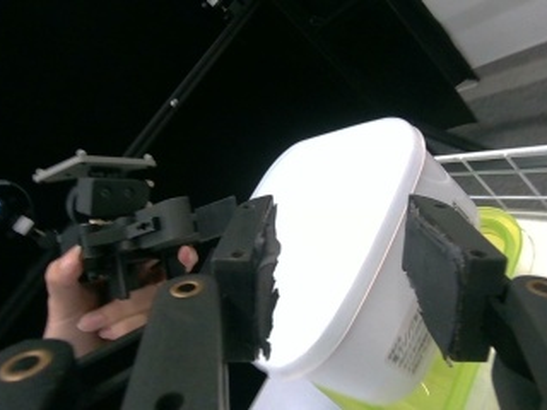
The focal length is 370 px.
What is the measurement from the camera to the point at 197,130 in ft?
3.805

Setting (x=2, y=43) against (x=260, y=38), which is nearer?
(x=2, y=43)

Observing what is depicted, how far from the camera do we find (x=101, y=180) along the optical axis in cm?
30.0

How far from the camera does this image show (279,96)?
4.191 ft

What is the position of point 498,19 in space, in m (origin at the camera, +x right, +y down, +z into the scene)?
(0.988, -0.818, 1.536)

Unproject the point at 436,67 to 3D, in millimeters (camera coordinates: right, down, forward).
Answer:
(579, -489, 1263)

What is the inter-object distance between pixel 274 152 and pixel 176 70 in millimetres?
394

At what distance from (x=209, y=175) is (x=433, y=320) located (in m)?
1.149

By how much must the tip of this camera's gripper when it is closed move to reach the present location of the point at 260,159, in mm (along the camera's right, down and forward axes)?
(-60, -159, 1155)

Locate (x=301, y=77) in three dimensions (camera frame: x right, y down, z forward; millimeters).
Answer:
(102, -451, 1310)

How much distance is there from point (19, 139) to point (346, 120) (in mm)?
1008

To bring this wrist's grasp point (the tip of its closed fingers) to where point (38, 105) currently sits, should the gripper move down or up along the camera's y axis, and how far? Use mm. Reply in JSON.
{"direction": "up", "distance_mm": 261}

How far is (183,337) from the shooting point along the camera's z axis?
6.2 centimetres

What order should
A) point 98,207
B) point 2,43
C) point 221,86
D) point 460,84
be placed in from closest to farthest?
point 98,207 < point 2,43 < point 221,86 < point 460,84

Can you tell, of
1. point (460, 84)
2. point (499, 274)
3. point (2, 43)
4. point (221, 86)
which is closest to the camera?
point (499, 274)

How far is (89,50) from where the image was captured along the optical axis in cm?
103.9

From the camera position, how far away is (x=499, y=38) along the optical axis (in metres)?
1.599

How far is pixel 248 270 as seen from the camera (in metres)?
0.078

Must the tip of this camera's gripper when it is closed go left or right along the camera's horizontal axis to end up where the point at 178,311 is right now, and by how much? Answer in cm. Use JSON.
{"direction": "left", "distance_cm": 3.7}

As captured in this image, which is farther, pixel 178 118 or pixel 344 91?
pixel 344 91

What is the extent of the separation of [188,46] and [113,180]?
38.10 inches

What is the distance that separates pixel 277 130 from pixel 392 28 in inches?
20.74

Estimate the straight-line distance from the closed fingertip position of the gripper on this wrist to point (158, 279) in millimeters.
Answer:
228

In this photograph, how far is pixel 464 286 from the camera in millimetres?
64

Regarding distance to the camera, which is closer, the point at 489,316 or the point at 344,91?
the point at 489,316

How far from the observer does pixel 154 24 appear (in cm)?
110.2

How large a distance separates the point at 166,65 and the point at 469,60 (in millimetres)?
1475
